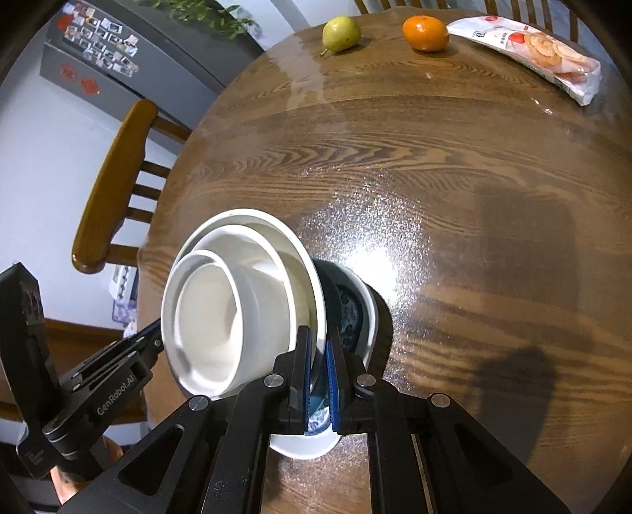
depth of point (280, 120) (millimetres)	269
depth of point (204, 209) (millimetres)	294
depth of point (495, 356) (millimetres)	123
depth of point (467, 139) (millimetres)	159
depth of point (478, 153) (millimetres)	153
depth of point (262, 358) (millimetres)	116
